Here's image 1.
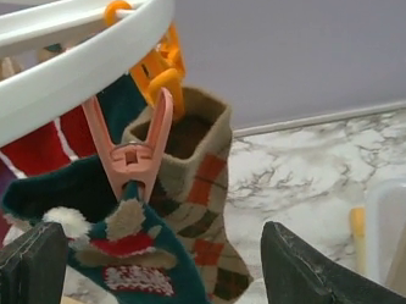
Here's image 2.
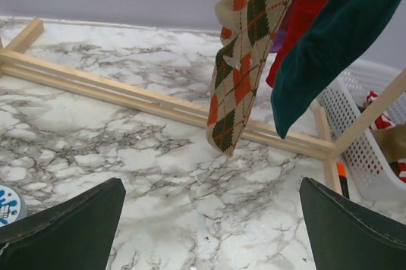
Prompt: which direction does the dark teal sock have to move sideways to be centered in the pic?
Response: Left

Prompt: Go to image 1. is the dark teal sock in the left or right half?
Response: Left

